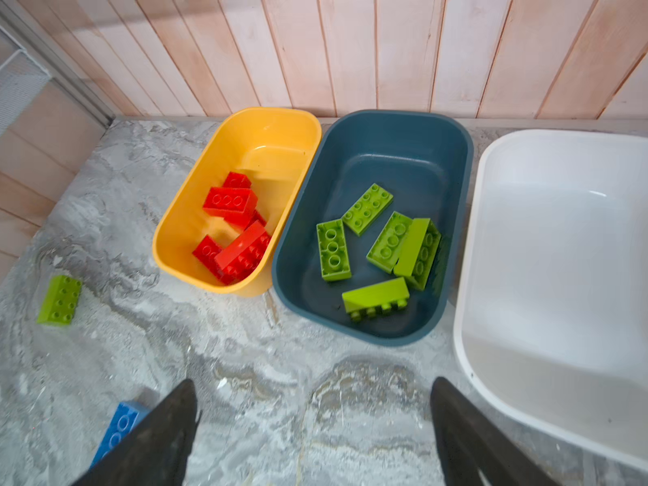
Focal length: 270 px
[request] Would getting the white tub at x=586, y=333 to the dark teal container at x=405, y=150 involve moving it closer to the camera or farther from the camera?
a. closer b. farther
[reply] b
[request] Hey, the place where the white tub at x=586, y=333 is: how would the blue lego at x=130, y=412 have to move to get there, in the camera's left/right, up/down and forward/back?
a. 452 mm left / 100 mm down / 56 mm back b. 452 mm left / 100 mm up / 56 mm back c. 452 mm right / 100 mm down / 56 mm back d. 452 mm right / 100 mm up / 56 mm back
[reply] d
[request] Along the image's horizontal axis, which side of the lime green lego at x=376, y=199 do the jaws fall on?
a. right b. left
[reply] b
